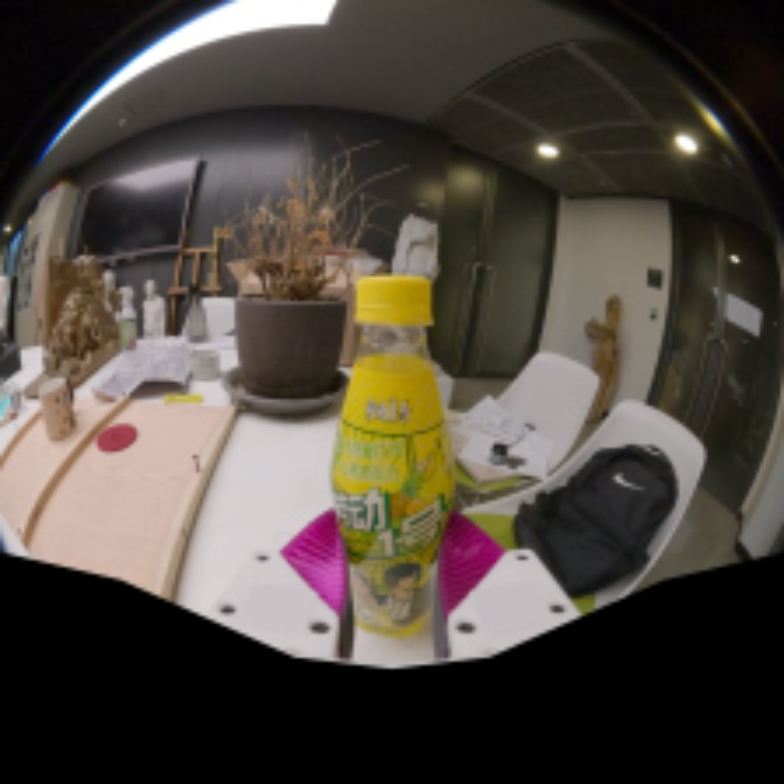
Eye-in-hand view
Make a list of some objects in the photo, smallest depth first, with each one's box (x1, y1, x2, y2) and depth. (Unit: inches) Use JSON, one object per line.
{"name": "dark gray plant pot", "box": [234, 298, 346, 399], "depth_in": 19.7}
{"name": "black backpack", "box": [514, 444, 679, 598], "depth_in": 20.7}
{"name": "gray plant saucer", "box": [220, 368, 350, 416], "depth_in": 22.7}
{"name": "white chair", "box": [497, 354, 598, 469], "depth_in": 44.2}
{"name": "white chair", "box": [203, 298, 234, 340], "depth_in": 66.4}
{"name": "wooden sculpture", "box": [584, 294, 623, 424], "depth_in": 100.2}

